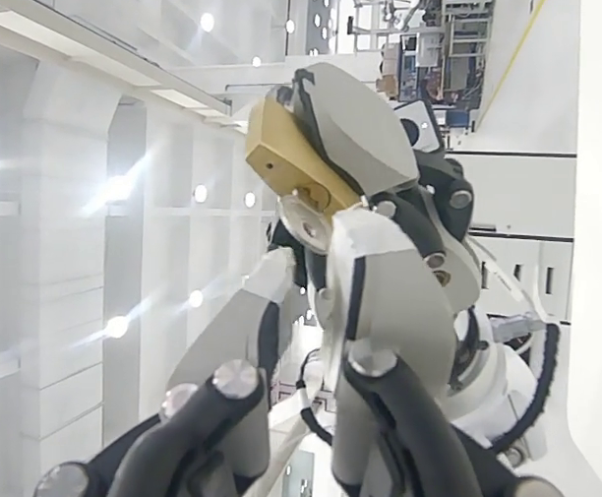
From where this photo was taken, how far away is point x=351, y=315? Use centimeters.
9.7 cm.

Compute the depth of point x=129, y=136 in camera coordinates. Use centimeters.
399.6 cm.

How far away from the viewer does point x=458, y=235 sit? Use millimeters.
201 mm.

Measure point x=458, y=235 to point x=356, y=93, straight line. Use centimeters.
7.5 cm.

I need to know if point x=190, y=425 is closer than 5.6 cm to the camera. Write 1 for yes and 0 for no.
0

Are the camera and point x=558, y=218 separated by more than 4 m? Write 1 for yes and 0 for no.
0

